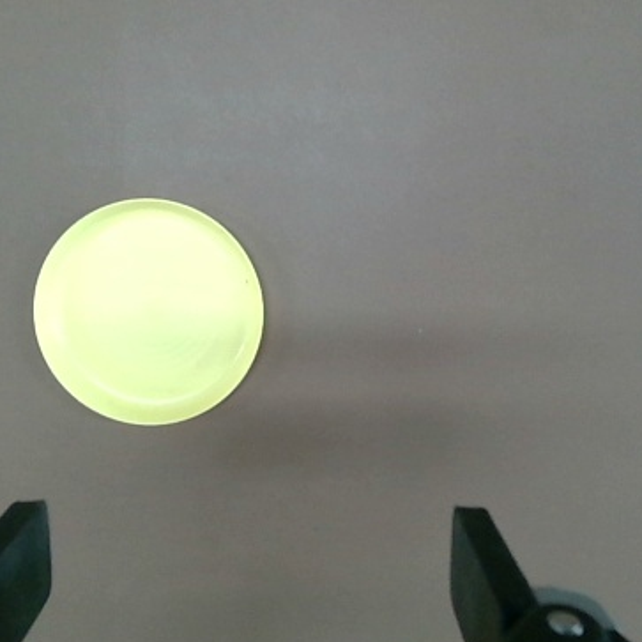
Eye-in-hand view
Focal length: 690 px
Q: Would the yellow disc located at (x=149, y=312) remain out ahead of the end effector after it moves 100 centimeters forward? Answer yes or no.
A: No
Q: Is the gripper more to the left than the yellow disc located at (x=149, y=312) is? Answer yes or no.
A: No
